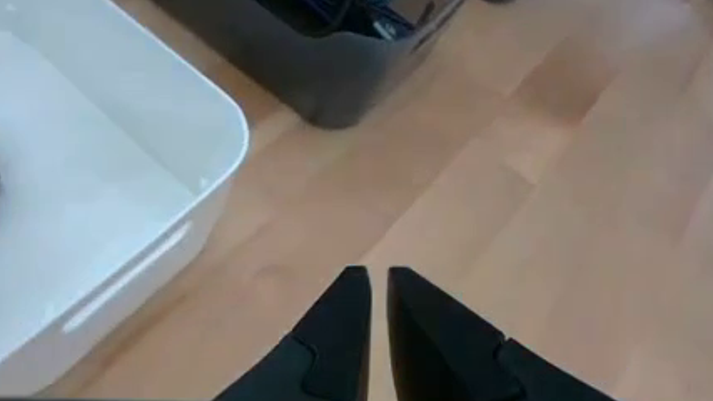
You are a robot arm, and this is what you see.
Query: Work out how far pixel x=187, y=0 is from the camera's viewpoint. Give it in cm. Roughly is fine. Just the number.
Result: 31
Query: Does pixel x=75, y=328 appear closer to the camera than pixel x=15, y=249 in this picture? Write 1 for yes and 0 for no.
Result: 1
Query: Where along the depth axis is pixel x=471, y=0, counting from the camera, in cm? Roughly is fine. Just the number.
Result: 44
Query: the depth at pixel x=247, y=309, in cm? Roughly is fine. Just the number.
Result: 25
Query: In the actual world, pixel x=418, y=127 is how far from pixel x=247, y=309, in cm? Roughly is fine. Just the number.
Result: 16
